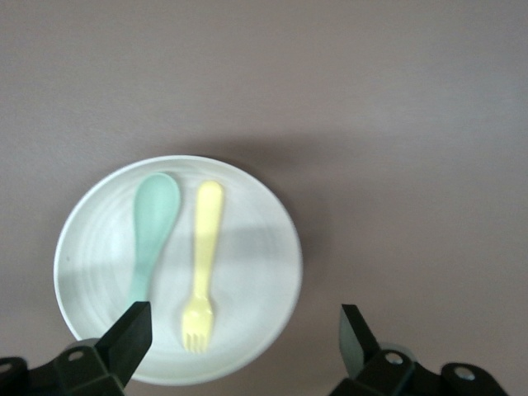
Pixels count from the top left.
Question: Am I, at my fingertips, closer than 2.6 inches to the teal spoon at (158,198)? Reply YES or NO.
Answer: NO

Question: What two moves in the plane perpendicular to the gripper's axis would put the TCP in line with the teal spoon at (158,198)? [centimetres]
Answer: Left: 7.8 centimetres / up: 5.6 centimetres

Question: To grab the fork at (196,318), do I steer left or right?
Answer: Left

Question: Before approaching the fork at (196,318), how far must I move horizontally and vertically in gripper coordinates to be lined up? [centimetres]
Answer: Left: 5.3 centimetres / down: 5.4 centimetres

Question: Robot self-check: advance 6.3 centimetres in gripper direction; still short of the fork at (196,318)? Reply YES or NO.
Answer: YES

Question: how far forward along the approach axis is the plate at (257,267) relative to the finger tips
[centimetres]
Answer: 13.6 centimetres

